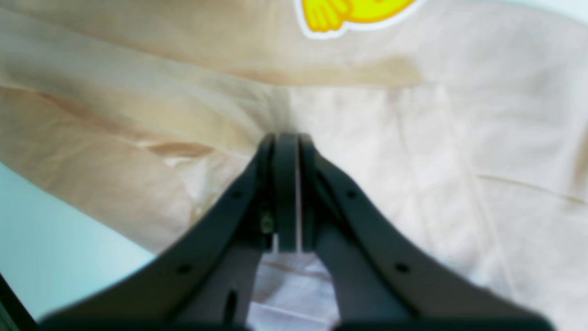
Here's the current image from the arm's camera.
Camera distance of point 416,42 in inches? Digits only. 5.8
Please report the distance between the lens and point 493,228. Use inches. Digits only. 5.5
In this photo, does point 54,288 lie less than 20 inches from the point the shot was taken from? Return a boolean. True
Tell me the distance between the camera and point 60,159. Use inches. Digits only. 8.0
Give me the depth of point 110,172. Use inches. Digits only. 7.6
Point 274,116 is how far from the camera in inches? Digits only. 6.4
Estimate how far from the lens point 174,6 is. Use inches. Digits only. 7.4
